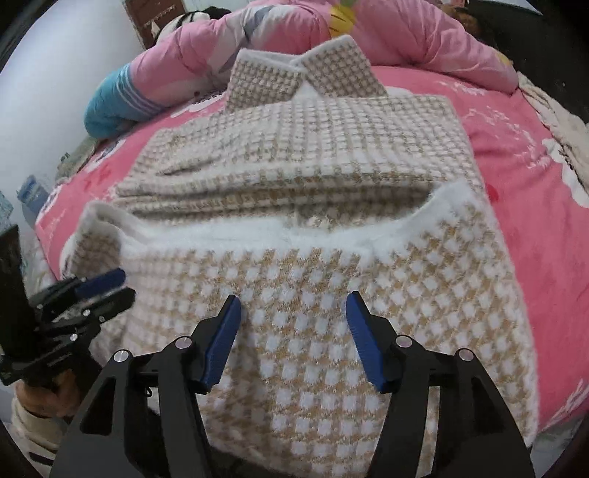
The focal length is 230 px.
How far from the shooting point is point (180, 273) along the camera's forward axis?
0.459 ft

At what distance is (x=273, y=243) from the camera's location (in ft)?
0.462

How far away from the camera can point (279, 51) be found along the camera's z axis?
44.9 centimetres

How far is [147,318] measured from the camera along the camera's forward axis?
135 mm

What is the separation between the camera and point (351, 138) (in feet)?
0.616

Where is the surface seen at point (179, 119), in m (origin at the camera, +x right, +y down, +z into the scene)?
(-0.288, -0.303, 0.463)

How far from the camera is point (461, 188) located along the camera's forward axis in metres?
0.120

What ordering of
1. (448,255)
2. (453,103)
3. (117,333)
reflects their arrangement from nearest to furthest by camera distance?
(448,255) < (117,333) < (453,103)

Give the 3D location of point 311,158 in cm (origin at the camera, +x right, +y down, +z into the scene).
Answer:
(1.4, -6.6, 17.8)

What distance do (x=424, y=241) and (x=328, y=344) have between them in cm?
8.8

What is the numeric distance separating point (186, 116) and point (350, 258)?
0.549 m

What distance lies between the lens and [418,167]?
0.145 m

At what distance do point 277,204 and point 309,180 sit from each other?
3.2 cm

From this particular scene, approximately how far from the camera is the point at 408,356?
0.212 feet

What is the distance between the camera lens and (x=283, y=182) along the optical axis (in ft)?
0.537

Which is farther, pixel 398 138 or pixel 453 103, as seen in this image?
pixel 453 103

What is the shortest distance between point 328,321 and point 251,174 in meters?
0.117

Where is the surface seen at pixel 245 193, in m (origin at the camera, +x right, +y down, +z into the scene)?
(-0.039, -0.036, 0.176)

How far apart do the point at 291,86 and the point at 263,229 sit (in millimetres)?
233

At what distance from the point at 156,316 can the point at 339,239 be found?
0.454 ft

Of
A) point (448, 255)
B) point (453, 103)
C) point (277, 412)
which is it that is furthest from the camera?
point (453, 103)

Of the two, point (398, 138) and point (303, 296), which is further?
point (398, 138)

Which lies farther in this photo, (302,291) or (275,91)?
(275,91)
